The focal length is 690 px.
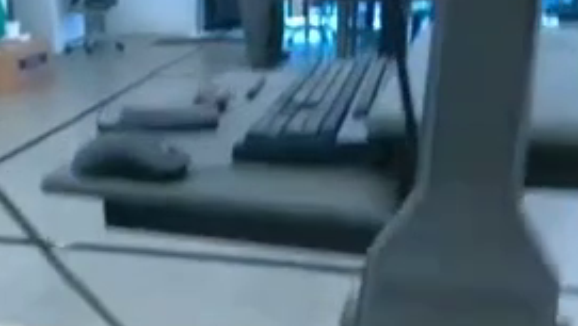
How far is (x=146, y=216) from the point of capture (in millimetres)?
608

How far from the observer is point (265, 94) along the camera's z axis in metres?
0.911

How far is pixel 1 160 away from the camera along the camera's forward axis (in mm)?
3196

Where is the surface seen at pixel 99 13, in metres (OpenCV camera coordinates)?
(-1.469, -1.141, 5.314)

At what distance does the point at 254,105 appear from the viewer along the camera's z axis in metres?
0.869

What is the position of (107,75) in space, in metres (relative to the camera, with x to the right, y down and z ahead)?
(-1.297, -0.618, 4.881)

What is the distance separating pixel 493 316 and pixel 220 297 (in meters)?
1.862

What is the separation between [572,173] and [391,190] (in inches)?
5.65

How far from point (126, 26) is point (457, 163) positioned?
539.1 centimetres

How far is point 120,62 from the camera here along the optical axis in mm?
5100

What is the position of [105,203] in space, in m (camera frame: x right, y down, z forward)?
(-0.167, 0.037, 0.613)

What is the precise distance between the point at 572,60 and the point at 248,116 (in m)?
0.333

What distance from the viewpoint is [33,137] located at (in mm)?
3574

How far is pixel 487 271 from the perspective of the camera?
267mm

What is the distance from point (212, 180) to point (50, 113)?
11.980 feet

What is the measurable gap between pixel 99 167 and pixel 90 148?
0.074ft

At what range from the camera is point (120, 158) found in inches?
24.87

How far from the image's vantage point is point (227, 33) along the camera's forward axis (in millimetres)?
5075
